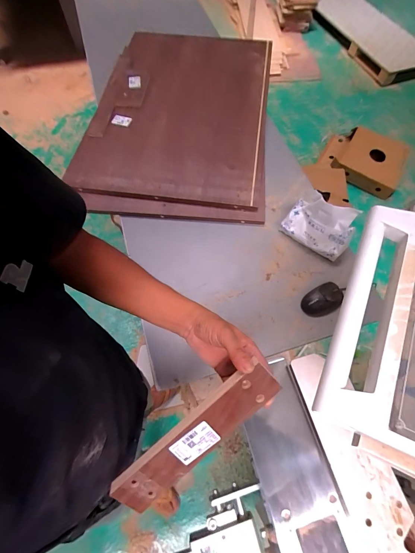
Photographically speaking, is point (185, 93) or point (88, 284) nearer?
point (88, 284)

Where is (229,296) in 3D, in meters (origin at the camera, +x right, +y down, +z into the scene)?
(0.057, 0.052, 0.704)

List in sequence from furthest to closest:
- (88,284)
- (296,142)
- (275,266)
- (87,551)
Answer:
(296,142)
(87,551)
(275,266)
(88,284)

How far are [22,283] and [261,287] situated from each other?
56.3 cm

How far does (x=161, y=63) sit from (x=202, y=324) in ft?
4.133

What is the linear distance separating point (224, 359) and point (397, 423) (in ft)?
0.764

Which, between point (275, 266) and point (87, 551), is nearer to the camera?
point (275, 266)

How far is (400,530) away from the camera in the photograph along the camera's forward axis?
0.480 metres

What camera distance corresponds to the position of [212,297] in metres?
0.704

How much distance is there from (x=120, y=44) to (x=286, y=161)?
99.6cm

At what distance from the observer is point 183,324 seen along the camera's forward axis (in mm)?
455

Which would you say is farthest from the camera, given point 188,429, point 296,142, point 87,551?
point 296,142

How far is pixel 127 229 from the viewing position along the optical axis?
799 mm

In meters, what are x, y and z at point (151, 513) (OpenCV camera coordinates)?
(-0.251, 1.067, 1.239)

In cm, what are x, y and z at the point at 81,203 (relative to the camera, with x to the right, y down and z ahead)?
(-18.1, -10.5, 39.4)

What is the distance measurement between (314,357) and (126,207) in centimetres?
65.1

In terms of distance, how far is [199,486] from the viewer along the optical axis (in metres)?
1.267

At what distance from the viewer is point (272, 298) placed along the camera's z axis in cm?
69.7

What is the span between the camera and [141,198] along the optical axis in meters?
0.822

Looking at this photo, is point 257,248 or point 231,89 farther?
point 231,89

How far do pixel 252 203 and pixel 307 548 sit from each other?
762mm

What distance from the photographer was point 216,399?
366 millimetres

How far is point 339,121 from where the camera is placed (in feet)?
7.633
